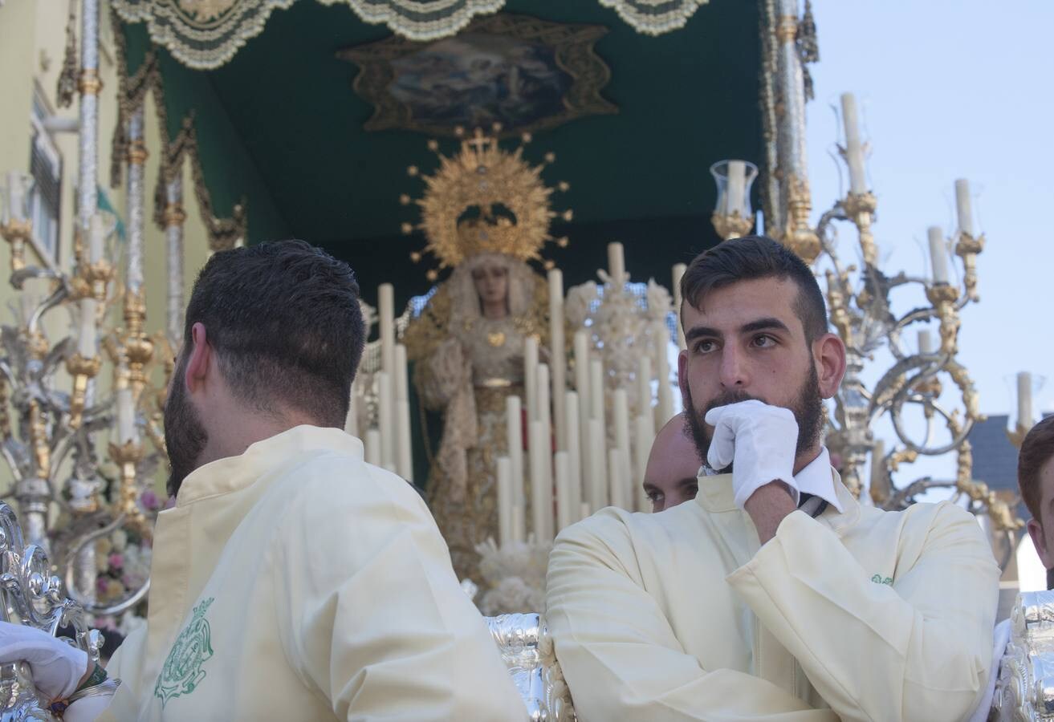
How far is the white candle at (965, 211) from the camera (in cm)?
521.1
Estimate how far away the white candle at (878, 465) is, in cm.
518.0
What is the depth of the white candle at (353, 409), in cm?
541.0
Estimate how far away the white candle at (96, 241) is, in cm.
526.2
